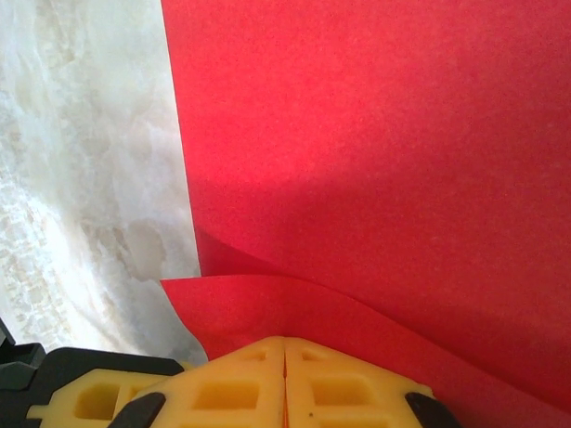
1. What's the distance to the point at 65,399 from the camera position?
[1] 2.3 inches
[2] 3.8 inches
[2] 3.8 inches
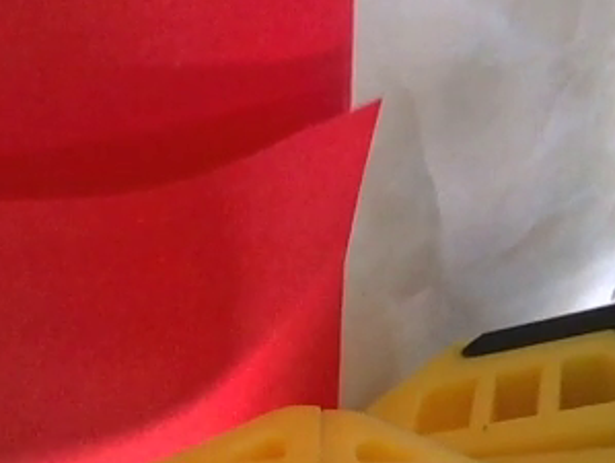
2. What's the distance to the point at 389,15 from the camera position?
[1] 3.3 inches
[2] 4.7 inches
[2] 4.7 inches
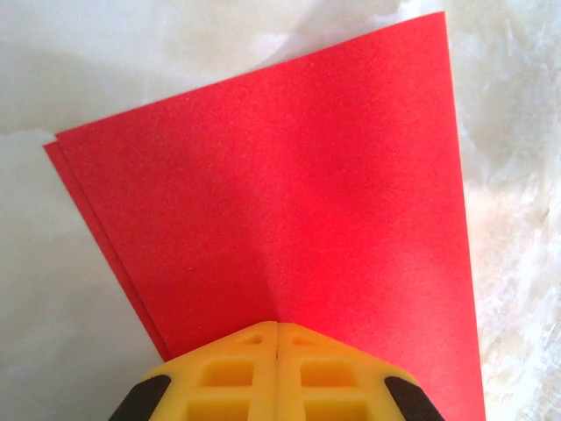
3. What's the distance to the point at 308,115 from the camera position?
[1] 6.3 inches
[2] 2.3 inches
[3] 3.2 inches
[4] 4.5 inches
[3] 3.2 inches
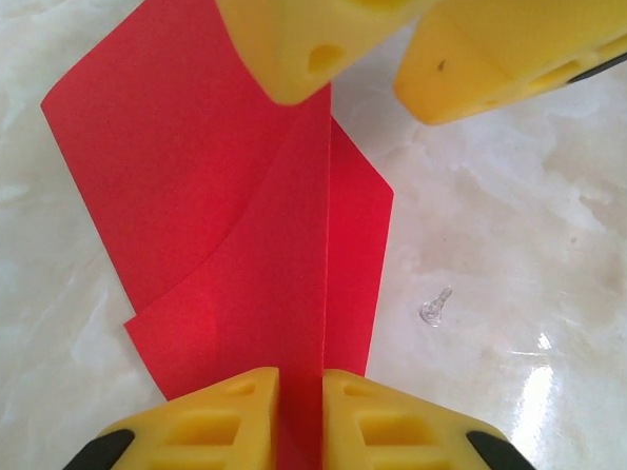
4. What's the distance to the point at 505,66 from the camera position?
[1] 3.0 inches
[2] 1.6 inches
[1] 3.0 inches
